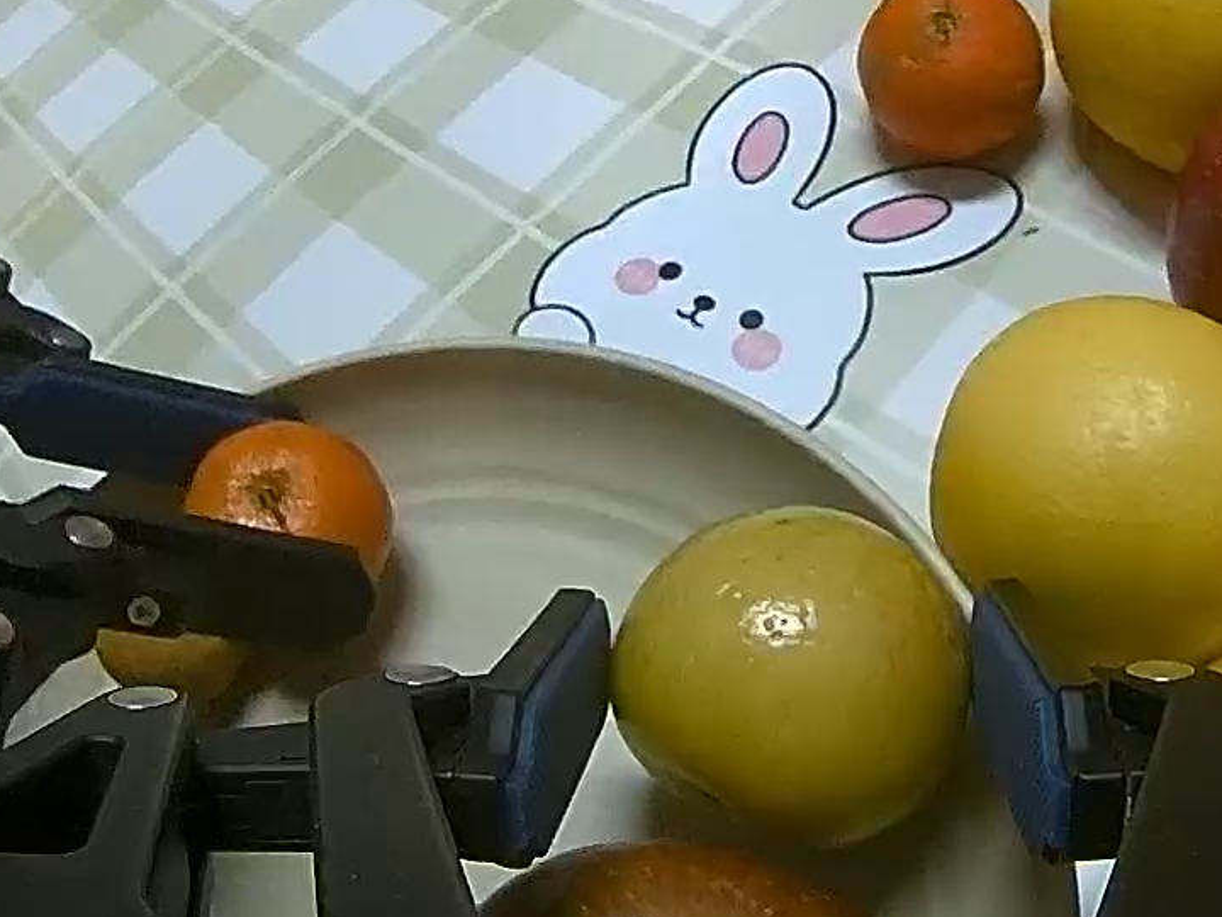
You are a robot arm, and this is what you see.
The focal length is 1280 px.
true width of the yellow-green fruit at (x=786, y=663) (centimetres)	4.0
the yellow-green fruit at (x=786, y=663) z distance from camera (centimetres)	13.2
the orange at (x=947, y=50) depth value (centimetres)	24.0
the small brown round fruit at (x=701, y=907) camera depth (centimetres)	11.3
